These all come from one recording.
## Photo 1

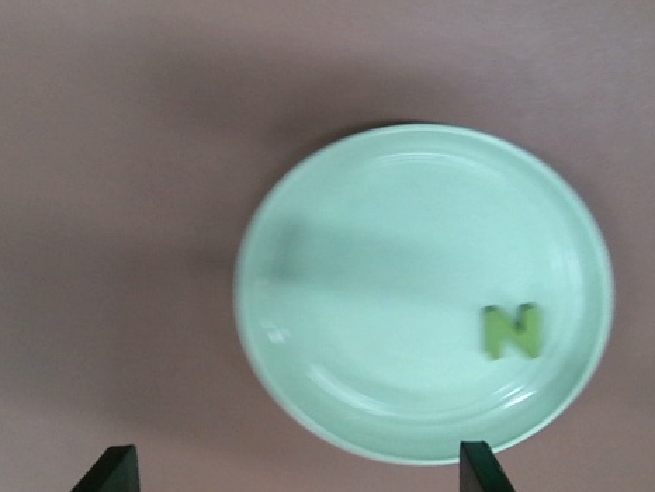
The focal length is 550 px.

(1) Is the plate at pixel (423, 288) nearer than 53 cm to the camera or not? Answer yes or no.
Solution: yes
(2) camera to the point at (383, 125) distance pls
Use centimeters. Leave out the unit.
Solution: 29.1
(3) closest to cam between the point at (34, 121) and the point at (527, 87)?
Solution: point at (527, 87)
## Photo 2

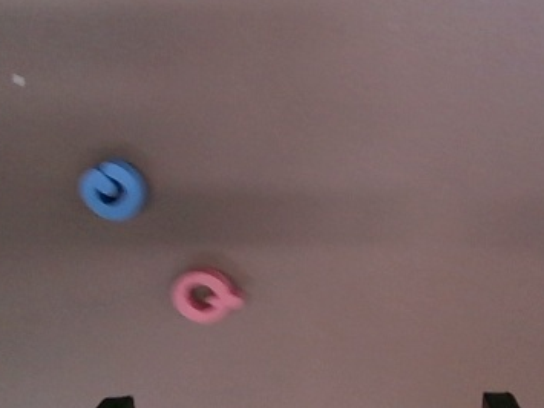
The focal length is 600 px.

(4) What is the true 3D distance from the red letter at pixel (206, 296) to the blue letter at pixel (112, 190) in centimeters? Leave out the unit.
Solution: 8.1
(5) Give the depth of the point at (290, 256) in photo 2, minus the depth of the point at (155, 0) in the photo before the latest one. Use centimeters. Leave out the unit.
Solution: 5.3
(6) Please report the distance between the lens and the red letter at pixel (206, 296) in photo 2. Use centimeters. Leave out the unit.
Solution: 35.6
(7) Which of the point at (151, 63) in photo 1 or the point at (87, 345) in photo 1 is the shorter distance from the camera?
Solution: point at (151, 63) in photo 1
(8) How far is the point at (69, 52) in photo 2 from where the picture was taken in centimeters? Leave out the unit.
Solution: 31.3
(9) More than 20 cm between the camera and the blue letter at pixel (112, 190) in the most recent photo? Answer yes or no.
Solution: yes
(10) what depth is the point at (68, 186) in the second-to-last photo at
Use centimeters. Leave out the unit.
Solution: 32.9
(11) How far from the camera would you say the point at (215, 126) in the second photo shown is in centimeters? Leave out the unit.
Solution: 31.8
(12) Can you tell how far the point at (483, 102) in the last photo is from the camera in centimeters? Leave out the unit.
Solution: 29.6
